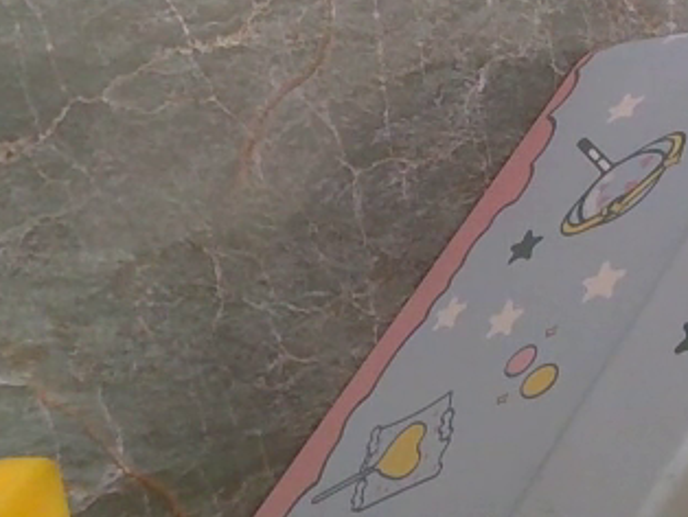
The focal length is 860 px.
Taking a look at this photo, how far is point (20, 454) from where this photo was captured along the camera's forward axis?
13.7 cm

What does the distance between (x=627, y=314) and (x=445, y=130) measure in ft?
0.203

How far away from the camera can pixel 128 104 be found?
0.135 m

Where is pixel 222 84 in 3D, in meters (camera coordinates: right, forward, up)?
(-0.020, 0.140, 0.029)

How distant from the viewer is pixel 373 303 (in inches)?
6.12

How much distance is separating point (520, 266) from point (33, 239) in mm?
74

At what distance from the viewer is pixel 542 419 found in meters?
0.104

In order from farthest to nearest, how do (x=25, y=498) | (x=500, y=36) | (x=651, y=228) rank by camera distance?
(x=500, y=36)
(x=651, y=228)
(x=25, y=498)

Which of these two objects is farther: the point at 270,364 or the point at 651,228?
the point at 270,364

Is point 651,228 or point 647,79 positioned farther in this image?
point 647,79

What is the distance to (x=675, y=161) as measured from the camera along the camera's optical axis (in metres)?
0.116

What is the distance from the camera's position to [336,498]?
0.425 feet

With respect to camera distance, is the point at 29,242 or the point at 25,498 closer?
the point at 25,498

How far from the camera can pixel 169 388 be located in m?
0.144

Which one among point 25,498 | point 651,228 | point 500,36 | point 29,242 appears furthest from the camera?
point 500,36

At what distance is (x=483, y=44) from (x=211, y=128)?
5.3 cm

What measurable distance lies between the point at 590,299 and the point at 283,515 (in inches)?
2.45

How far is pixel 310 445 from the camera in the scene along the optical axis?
151 millimetres

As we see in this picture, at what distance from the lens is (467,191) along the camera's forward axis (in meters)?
0.159

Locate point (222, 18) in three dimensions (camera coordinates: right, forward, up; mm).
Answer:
(-20, 139, 39)

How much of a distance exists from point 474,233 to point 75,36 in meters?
0.074

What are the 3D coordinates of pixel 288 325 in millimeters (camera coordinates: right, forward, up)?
(-9, 150, -11)
